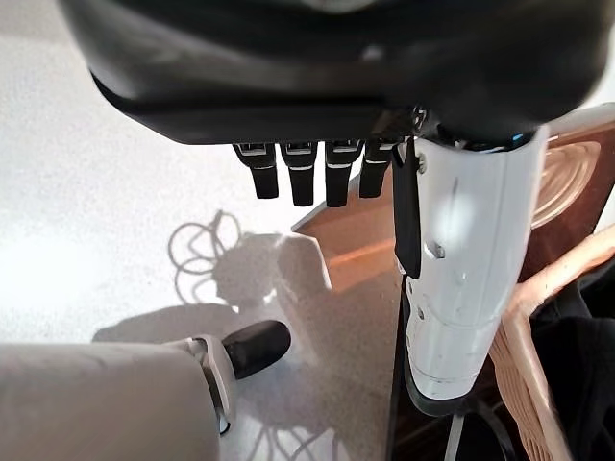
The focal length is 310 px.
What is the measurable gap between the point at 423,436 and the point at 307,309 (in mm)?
266

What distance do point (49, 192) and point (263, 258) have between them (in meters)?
0.336

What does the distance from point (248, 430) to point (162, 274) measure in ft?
0.836

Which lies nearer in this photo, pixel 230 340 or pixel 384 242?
pixel 230 340

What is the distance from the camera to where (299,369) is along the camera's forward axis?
471 mm

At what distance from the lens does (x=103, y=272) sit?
45.1cm

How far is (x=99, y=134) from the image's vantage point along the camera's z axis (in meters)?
0.515

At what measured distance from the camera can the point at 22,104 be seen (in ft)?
1.645

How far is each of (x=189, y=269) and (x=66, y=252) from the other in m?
0.171

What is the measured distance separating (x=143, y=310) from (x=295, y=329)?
0.731 feet

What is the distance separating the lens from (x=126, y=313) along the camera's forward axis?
1.447ft

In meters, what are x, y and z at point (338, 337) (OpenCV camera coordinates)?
(0.035, 0.181, 0.500)

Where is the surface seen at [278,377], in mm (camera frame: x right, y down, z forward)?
(-57, 227, 461)

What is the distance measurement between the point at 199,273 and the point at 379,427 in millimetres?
362

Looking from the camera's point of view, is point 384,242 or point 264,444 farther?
point 384,242

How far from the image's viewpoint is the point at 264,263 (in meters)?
0.510

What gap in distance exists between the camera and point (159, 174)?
0.518 metres

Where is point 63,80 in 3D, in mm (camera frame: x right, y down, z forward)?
(-431, -247, 530)

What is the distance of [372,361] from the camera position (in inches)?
19.71

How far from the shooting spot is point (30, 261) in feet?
1.430
